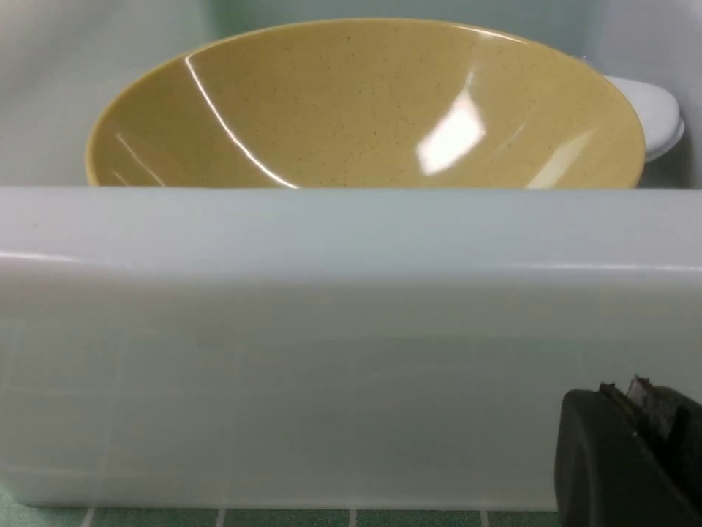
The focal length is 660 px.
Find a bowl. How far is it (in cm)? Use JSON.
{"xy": [354, 101], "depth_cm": 35.5}
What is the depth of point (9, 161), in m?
0.268
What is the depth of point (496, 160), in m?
0.326
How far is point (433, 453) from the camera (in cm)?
20.6
